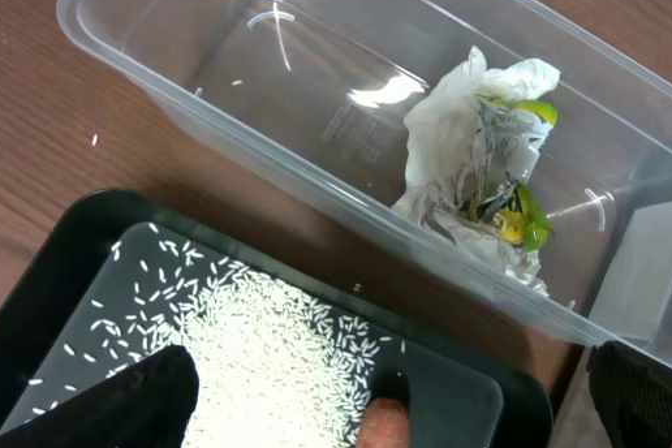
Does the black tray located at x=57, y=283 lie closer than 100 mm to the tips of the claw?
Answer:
no
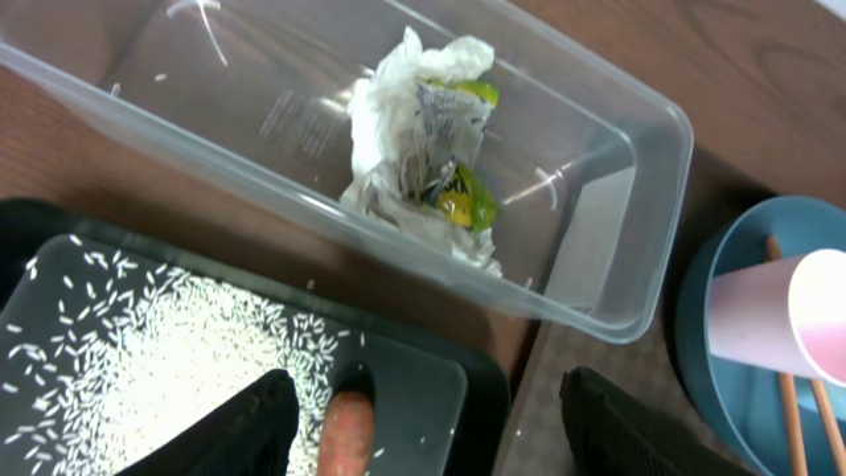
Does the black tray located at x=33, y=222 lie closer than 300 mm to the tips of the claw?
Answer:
yes
